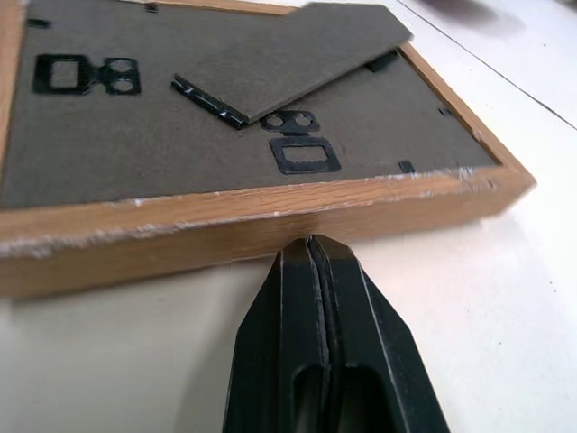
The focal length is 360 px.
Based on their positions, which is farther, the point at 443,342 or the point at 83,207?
the point at 443,342

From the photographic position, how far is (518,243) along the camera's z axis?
145 millimetres

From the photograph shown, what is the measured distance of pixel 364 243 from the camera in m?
0.120

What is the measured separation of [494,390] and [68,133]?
5.34 inches

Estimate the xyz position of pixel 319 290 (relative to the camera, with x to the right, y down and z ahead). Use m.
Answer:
(0.007, 0.014, 0.069)

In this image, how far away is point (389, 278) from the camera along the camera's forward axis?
11.8 centimetres

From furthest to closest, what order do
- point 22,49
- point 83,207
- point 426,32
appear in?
point 426,32 > point 22,49 > point 83,207

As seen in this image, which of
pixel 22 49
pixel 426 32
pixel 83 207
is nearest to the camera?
pixel 83 207

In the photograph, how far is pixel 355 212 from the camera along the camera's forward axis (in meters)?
0.097

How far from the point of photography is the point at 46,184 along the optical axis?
0.077 m

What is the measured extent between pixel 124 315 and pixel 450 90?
157mm

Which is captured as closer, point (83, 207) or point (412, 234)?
point (83, 207)

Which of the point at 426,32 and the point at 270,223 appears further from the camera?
the point at 426,32

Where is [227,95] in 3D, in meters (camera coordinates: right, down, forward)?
(-0.018, -0.038, 0.112)

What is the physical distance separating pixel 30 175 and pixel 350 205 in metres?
0.075

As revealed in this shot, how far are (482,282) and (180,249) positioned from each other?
0.348 feet

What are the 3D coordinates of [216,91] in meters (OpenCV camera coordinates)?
(-0.021, -0.039, 0.112)

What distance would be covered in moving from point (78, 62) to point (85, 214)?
0.210 feet

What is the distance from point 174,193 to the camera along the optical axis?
8.6cm

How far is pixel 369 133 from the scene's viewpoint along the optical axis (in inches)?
5.04

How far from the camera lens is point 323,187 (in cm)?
9.6

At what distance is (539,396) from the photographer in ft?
0.337

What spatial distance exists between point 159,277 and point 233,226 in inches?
1.08
